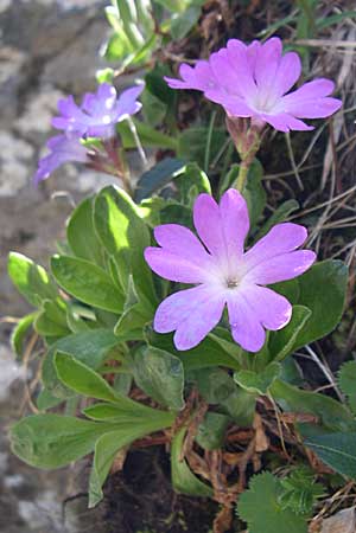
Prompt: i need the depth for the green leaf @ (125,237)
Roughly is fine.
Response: 22 cm.

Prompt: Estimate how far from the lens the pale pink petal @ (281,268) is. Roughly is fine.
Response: 19 cm.

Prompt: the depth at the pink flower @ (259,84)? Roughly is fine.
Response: 21 cm.

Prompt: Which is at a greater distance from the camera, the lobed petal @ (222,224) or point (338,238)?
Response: Point (338,238).

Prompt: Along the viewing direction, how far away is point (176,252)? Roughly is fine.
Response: 19 cm.

